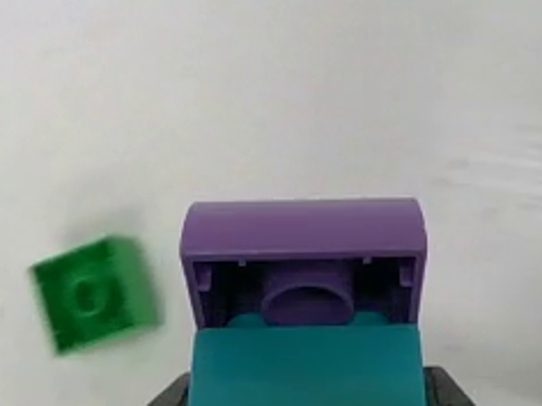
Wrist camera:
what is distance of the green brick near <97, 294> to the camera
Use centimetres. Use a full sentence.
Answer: The green brick near <97, 294> appears at a camera distance of 29.5 cm.
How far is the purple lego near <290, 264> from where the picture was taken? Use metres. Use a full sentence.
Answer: The purple lego near <290, 264> sits 0.130 m from the camera.
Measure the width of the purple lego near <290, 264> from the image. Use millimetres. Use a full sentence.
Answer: Edge to edge, the purple lego near <290, 264> spans 18 mm.
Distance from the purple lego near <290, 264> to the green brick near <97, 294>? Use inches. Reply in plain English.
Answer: Straight-line distance, the green brick near <97, 294> to the purple lego near <290, 264>: 7.1 in.
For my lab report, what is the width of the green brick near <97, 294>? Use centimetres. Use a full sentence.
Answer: The width of the green brick near <97, 294> is 3.5 cm.
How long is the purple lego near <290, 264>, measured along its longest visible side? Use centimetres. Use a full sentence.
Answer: End to end, the purple lego near <290, 264> spans about 3.3 cm.
